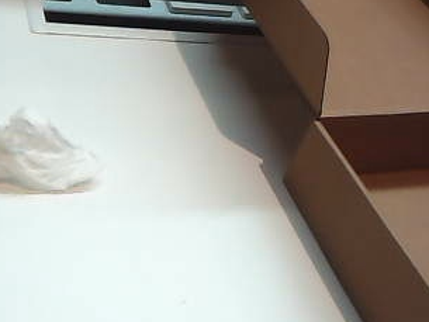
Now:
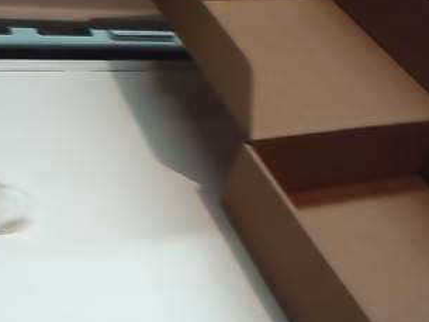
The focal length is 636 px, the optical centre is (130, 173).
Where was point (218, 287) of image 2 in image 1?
[280, 261]
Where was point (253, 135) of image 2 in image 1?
[325, 113]
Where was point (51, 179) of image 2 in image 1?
[117, 144]
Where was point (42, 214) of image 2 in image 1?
[109, 178]
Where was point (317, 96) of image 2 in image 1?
[388, 78]
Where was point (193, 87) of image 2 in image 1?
[257, 63]
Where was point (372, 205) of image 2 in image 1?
out of view
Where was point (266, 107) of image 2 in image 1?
[338, 85]
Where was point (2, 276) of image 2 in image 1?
[70, 234]
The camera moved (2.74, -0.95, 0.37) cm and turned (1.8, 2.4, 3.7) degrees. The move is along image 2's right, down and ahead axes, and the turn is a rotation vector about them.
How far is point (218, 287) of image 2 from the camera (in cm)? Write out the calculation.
In image 1: (280, 261)
Lens distortion: small
Corrected for the turn = (280, 261) rotated by (-1.8, -2.4, -3.7) degrees = (259, 272)
Shift in x = 259 - 218 = 41 px
Pixels from centre = 259 - 130 = 129 px
Depth = (focal length × move right - pixels from centre × move ahead) / shift = (636 × 2.74 - 129 × 0.37) / 41 = (1742.64 - 47.73) / 41 = 1694.91 / 41 = 41.3 cm
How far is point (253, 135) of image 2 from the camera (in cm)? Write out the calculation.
In image 1: (325, 113)
Lens distortion: small
Corrected for the turn = (325, 113) rotated by (-1.8, -2.4, -3.7) degrees = (292, 122)
Shift in x = 292 - 253 = 39 px
Pixels from centre = 292 - 130 = 162 px
Depth = (focal length × move right - pixels from centre × move ahead) / shift = (636 × 2.74 - 162 × 0.37) / 39 = (1742.64 - 59.94) / 39 = 1682.7 / 39 = 43.1 cm
